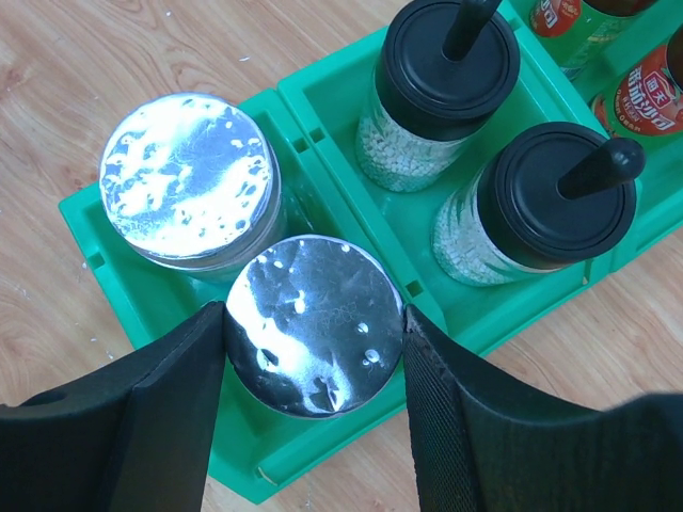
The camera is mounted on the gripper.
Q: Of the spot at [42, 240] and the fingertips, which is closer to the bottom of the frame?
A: the fingertips
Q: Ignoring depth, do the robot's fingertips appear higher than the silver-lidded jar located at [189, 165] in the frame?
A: no
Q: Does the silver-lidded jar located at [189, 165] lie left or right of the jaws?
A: left
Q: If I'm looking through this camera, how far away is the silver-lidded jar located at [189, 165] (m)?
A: 0.15
